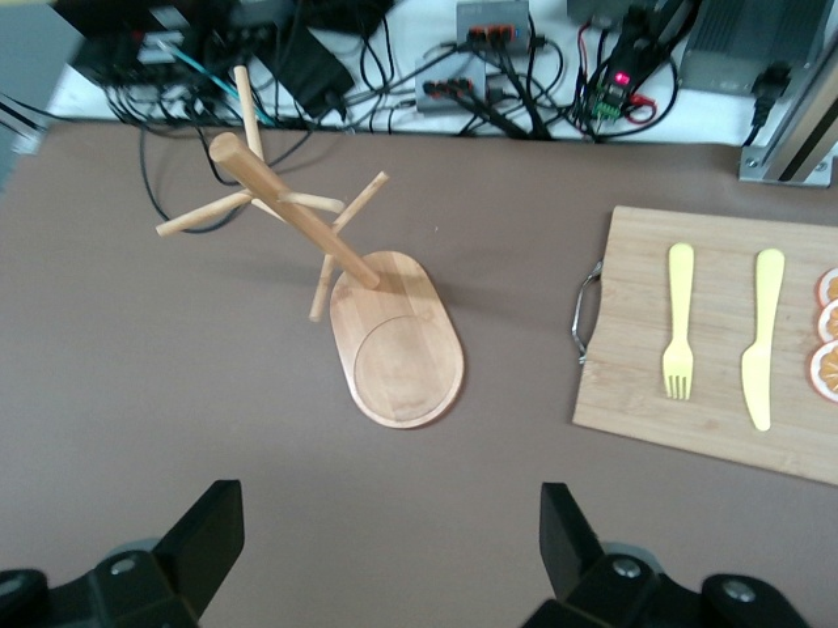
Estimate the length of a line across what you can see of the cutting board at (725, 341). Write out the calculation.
Actual span ≈ 23.7 cm
Endpoints: (704, 454), (748, 220)
Span in pixels = √((748 - 704)² + (454 - 220)²) = 238 px
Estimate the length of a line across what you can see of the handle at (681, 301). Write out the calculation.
Actual span ≈ 9.9 cm
Endpoints: (681, 242), (681, 338)
Span in pixels = 338 - 242 = 96 px
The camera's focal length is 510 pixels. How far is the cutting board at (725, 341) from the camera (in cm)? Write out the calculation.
Distance = focal length × actual span / span in pixels = 510 × 23.7 / 238 = 50.8 cm
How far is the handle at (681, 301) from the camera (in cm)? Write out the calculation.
Distance = focal length × actual span / span in pixels = 510 × 9.9 / 96 = 52.6 cm
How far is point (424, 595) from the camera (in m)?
0.51
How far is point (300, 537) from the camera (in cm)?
56.3
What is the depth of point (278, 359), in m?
0.63
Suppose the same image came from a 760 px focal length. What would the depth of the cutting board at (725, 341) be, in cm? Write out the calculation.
Distance = focal length × actual span / span in pixels = 760 × 23.7 / 238 = 75.7 cm
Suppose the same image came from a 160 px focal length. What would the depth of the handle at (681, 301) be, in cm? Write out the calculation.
Distance = focal length × actual span / span in pixels = 160 × 9.9 / 96 = 16.5 cm
